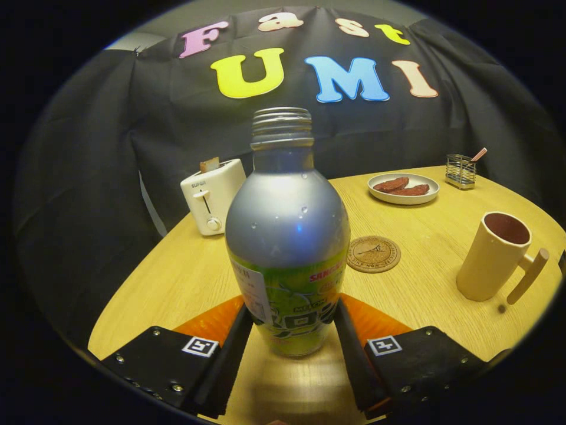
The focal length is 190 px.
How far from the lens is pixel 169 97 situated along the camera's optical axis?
1.905ft

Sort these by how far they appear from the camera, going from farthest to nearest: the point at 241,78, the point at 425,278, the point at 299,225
the point at 241,78, the point at 425,278, the point at 299,225

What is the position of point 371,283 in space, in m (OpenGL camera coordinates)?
(0.113, -0.103, -0.213)

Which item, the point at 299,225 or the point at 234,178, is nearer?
the point at 299,225

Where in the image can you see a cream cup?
(496, 257)

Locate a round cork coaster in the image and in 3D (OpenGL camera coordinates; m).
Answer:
(373, 253), at (0.134, -0.069, -0.259)

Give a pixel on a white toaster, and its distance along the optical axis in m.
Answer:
(212, 195), 0.389 m

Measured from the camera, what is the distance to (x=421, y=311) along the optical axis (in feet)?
0.476

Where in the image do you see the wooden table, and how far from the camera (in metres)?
(188, 277), 0.307 metres

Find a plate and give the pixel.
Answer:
[404,188]

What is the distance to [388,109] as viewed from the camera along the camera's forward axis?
2.088 feet

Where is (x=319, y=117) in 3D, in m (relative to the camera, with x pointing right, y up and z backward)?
(0.138, 0.433, -0.666)

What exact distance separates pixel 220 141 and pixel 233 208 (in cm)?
72.4

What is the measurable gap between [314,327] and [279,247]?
0.076 m

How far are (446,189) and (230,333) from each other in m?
0.617

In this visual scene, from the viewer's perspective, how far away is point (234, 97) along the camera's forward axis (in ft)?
2.040

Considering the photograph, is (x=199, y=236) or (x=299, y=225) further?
(x=199, y=236)

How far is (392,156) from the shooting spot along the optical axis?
2.379ft

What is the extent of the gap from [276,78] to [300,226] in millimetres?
818

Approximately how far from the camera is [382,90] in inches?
23.72

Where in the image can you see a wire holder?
(460,171)

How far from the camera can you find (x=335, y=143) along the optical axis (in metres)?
0.706

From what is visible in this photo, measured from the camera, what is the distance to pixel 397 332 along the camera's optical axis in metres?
0.070
